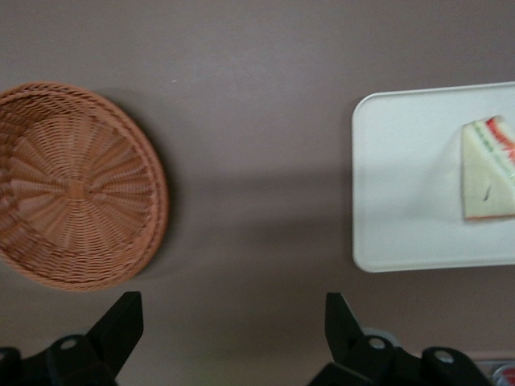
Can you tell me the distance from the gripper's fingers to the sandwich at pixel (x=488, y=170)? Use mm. 449 mm
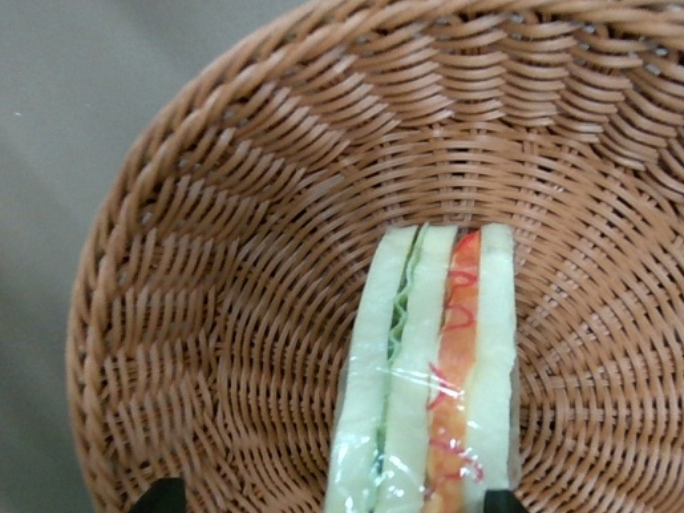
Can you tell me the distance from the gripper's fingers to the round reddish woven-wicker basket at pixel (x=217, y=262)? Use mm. 106 mm
